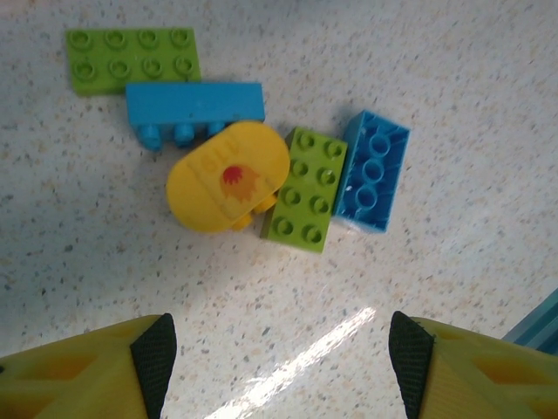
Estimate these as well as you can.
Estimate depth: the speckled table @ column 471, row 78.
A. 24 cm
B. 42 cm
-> A.
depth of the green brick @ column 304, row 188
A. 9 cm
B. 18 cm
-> B.
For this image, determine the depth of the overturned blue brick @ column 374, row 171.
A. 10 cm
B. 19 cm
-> B.
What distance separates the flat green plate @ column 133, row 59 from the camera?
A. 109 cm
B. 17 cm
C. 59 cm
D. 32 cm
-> B.
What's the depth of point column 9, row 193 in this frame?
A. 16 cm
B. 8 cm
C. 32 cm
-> A.
